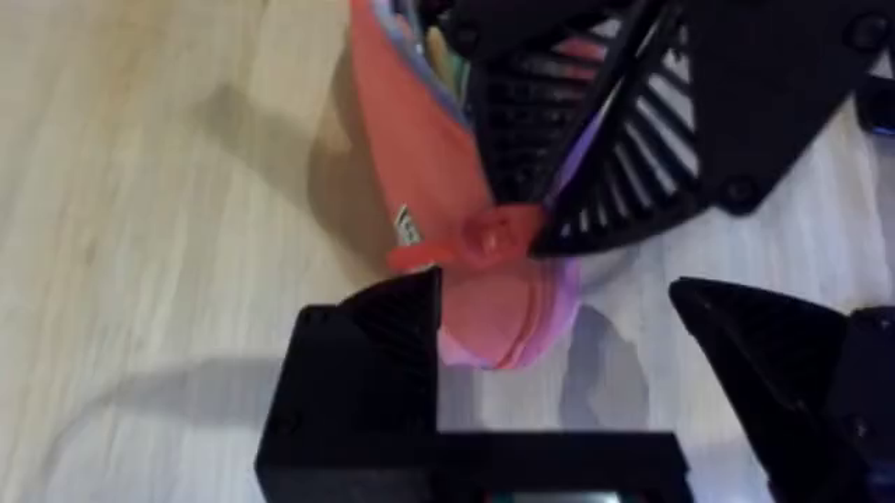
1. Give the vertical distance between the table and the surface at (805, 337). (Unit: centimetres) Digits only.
14.1
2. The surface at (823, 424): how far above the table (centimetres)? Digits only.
15.6
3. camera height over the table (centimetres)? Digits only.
25.7
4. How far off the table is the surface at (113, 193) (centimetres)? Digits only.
0.0
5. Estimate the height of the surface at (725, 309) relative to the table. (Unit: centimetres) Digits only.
12.4
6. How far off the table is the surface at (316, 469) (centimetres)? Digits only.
16.1
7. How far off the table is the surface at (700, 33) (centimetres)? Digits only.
17.9
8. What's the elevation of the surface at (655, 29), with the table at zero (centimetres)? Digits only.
16.8
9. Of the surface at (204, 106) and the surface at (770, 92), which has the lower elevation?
surface at (204, 106)
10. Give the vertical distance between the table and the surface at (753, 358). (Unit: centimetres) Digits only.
13.9
